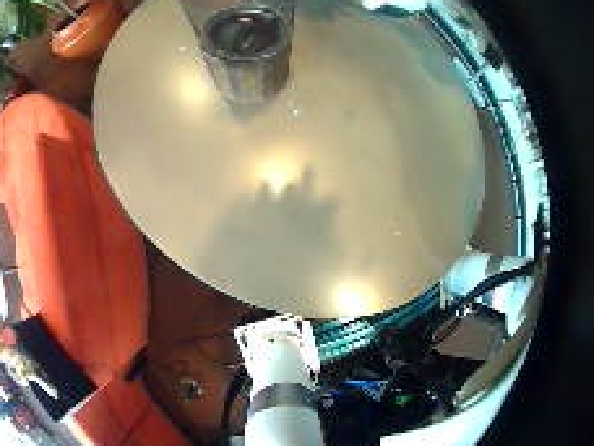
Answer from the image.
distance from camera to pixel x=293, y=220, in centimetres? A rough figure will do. 28
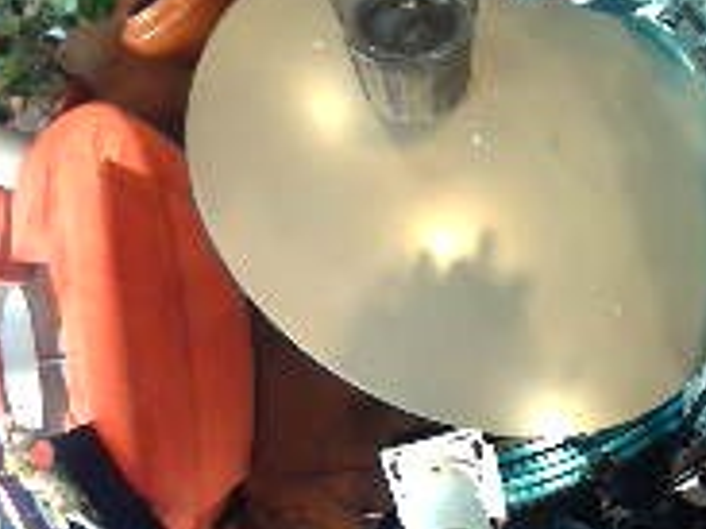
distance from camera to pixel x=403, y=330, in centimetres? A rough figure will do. 27
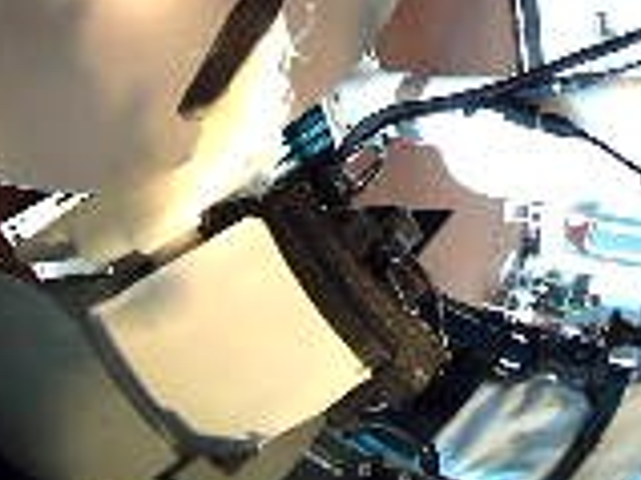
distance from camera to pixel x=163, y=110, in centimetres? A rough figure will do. 26
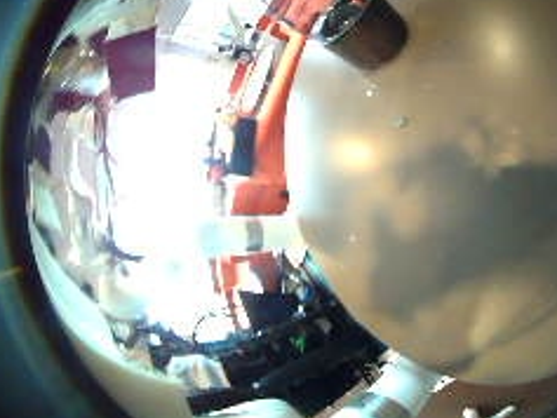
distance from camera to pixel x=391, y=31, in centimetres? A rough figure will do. 12
